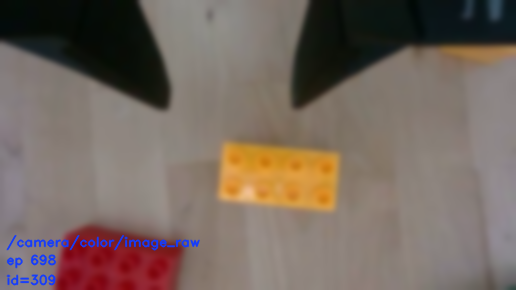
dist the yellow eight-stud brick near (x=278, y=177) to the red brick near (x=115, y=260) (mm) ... 101
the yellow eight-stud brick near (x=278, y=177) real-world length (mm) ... 62
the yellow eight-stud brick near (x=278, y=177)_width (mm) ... 30
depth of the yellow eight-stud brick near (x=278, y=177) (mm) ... 138
